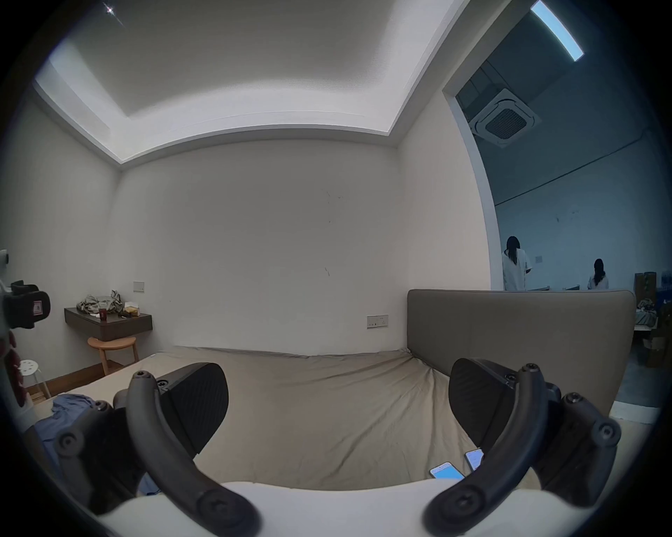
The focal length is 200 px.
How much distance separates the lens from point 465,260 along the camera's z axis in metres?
0.929

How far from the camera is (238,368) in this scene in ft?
3.522

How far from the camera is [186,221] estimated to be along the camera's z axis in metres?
1.377

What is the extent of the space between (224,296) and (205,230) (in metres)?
0.576

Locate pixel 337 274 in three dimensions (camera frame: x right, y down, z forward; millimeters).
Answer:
(17, 40, 1502)

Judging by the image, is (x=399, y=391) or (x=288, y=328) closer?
(x=399, y=391)

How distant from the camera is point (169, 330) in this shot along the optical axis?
1284mm

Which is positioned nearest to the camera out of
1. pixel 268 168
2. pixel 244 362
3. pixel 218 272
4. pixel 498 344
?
pixel 498 344

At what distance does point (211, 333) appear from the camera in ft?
4.410

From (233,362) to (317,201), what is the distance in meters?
1.359

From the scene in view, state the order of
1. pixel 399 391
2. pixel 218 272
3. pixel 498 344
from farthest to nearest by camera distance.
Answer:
pixel 218 272
pixel 399 391
pixel 498 344

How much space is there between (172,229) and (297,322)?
138.4 cm

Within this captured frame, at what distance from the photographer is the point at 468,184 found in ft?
2.803

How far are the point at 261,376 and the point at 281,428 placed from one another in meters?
0.500

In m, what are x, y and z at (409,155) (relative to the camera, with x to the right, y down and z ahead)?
(0.635, -0.978, 1.455)

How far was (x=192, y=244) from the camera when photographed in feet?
4.509

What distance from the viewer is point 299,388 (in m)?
0.912

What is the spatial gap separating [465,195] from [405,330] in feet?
3.654

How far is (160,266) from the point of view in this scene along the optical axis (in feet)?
4.307

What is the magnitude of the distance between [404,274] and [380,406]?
41.89 inches

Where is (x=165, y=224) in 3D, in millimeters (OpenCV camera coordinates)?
(-1539, -402, 1345)

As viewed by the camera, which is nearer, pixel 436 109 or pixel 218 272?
pixel 436 109
